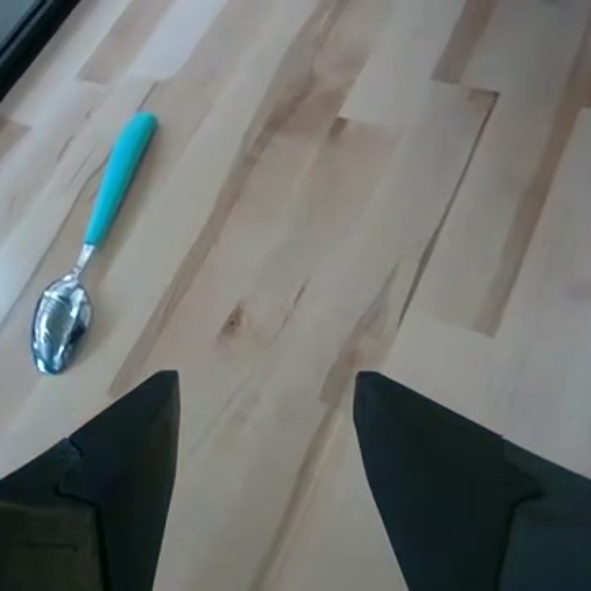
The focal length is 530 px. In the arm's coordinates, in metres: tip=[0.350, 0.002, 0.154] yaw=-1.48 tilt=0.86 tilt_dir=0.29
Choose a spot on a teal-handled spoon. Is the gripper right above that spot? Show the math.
Teal-handled spoon: at (92, 238)
Spot straight below the gripper: (318, 499)
Gap right in the image ≈ -0.129 m
Gap up in the image ≈ 0.160 m
Image right, in the arm's axes = (cos(yaw), sin(yaw)) = (cos(-1.48), sin(-1.48)) = (0.091, -0.996)
Image up, in the arm's axes = (-sin(yaw), cos(yaw)) = (0.996, 0.091)
Move = gap right · image right + gap up · image up = -0.129 · (0.091, -0.996) + 0.160 · (0.996, 0.091) = (0.148, 0.143) m
Target = tip + move = (0.350, 0.002) + (0.148, 0.143) = (0.498, 0.145) m
Length of the move = √(0.148² + 0.143²) = 0.206 m
Lined up (within 0.02 m)? 0.206 ≥ 0.02, so no
